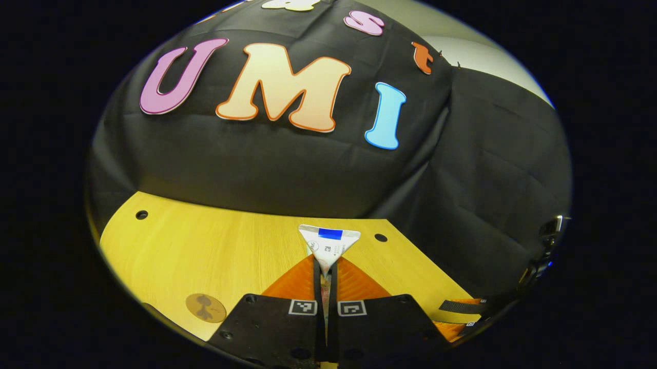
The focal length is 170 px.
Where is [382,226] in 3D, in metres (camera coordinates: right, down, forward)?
(0.222, 0.176, 0.624)

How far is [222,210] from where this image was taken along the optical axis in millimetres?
445

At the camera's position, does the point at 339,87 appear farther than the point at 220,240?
Yes

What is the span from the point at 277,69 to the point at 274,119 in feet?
0.551

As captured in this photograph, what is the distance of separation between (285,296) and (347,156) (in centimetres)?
48.9

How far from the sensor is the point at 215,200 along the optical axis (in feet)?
1.436

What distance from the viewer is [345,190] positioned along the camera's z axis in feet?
1.891

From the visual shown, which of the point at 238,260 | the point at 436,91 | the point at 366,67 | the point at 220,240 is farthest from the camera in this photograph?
the point at 436,91

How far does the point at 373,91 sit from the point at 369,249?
57.5 centimetres

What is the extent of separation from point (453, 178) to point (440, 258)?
0.440m

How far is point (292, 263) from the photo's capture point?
0.351 metres

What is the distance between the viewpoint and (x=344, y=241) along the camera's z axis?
0.136 meters

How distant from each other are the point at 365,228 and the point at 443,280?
0.379 metres

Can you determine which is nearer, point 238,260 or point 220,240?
point 238,260

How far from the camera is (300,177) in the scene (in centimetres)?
49.6

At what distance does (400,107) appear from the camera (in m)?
0.490

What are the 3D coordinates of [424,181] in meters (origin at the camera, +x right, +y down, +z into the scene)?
(0.471, -0.038, 0.705)

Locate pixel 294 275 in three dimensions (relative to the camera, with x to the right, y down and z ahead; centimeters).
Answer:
(-2.4, 7.0, 9.8)

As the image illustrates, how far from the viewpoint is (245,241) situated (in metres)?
0.357

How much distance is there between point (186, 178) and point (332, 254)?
511mm

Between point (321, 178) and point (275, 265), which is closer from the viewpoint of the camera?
point (275, 265)

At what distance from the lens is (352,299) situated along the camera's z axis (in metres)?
0.073

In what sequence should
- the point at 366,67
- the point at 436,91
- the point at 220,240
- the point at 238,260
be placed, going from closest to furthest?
the point at 238,260 → the point at 220,240 → the point at 366,67 → the point at 436,91
